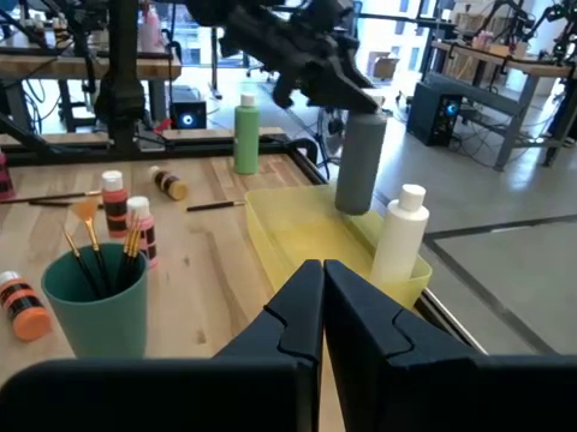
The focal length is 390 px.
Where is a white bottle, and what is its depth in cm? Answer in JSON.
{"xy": [406, 217], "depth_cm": 44.8}
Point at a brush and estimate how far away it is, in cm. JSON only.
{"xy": [75, 193], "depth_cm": 68.5}
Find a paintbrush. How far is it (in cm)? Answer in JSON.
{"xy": [75, 251], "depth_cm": 36.3}
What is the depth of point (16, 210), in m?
0.63
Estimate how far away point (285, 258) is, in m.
0.59
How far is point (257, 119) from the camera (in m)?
0.77
